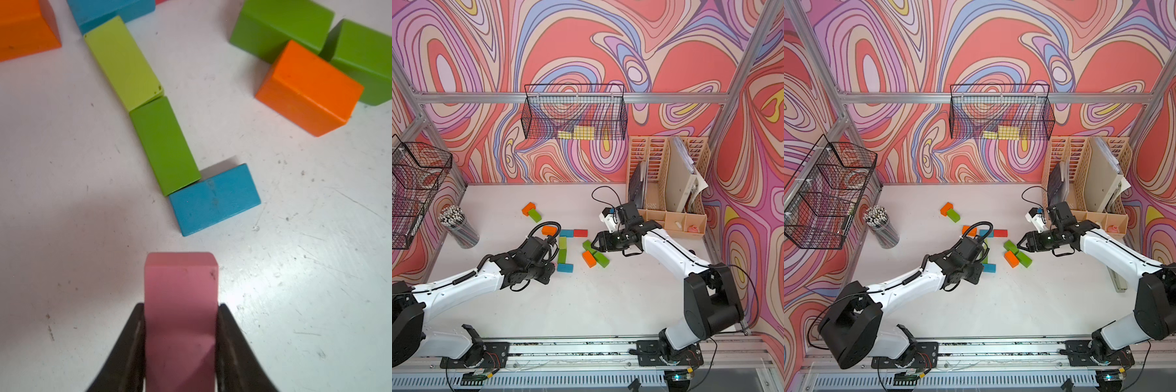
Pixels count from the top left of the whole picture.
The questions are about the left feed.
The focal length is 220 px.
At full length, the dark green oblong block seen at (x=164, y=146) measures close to 2.4 inches.
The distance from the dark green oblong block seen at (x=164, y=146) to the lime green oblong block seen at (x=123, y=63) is 2.4 inches.
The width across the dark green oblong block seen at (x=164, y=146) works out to 1.1 inches.
